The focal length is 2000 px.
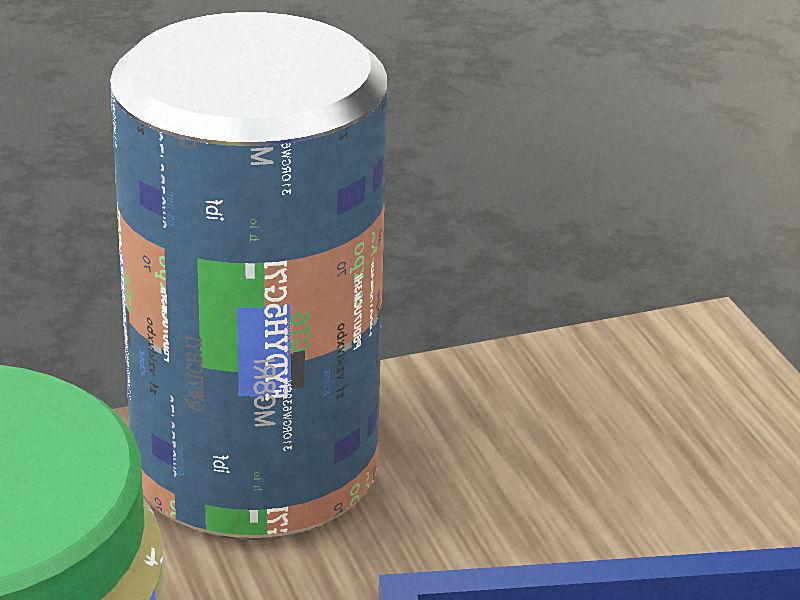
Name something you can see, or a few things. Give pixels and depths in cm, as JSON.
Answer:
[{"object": "can", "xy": [252, 268], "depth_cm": 46.9}]

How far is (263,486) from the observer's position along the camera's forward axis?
503mm

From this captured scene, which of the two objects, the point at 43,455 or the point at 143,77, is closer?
the point at 43,455

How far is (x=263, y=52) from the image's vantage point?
1.580ft

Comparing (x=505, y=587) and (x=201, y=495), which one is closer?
(x=505, y=587)

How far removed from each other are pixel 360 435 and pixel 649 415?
0.321 ft

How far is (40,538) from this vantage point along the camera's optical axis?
0.322 meters

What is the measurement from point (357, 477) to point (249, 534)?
3.2cm

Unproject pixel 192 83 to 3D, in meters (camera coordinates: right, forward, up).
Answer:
(-0.048, 0.466, 0.050)

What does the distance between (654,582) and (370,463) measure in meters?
0.134

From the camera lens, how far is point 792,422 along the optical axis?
0.568m

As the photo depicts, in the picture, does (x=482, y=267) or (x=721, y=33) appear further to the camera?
(x=721, y=33)

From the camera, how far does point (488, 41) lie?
78.2 centimetres

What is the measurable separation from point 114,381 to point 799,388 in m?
0.199

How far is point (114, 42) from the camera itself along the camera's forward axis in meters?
0.772

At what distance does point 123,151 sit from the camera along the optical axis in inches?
18.56

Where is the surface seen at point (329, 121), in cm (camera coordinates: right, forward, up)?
(-1.6, 45.8, 4.1)

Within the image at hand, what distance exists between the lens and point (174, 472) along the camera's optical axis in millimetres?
508
